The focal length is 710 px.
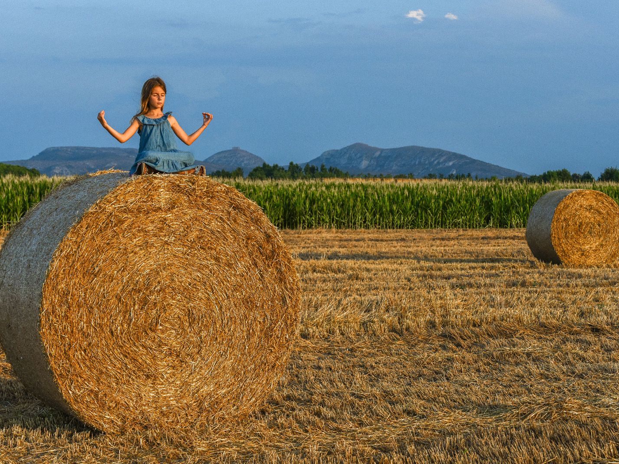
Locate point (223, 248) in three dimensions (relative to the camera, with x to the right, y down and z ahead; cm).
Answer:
(-63, 12, 516)

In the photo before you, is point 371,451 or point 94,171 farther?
point 94,171

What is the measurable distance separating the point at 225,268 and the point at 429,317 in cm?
353

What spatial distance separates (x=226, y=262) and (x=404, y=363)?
2.17 metres

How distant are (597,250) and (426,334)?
23.5ft

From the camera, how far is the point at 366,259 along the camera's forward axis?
13.6m

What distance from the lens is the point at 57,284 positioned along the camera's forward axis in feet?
14.8

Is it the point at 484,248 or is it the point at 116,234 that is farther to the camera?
the point at 484,248

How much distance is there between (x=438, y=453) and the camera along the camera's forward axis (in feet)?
13.8

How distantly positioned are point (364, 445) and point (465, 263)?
8941mm

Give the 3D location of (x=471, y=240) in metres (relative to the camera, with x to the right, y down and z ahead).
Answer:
(4.13, 0.22, 18.01)

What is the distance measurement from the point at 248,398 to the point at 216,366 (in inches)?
13.5

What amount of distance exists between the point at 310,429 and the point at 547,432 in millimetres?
1532

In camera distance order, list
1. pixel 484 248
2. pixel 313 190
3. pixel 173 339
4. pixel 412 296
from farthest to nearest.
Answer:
pixel 313 190 → pixel 484 248 → pixel 412 296 → pixel 173 339

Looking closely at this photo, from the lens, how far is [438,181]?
2864 centimetres

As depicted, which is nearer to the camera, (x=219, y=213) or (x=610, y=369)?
(x=219, y=213)

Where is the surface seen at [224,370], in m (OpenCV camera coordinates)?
(-0.62, 1.02, 5.19)

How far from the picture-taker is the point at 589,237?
13223 millimetres

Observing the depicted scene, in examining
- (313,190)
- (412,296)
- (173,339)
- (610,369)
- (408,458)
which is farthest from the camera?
(313,190)

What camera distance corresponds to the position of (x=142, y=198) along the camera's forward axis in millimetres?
4764

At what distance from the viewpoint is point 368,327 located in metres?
7.70

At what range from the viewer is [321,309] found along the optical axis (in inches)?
322

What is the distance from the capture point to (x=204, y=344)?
514 cm
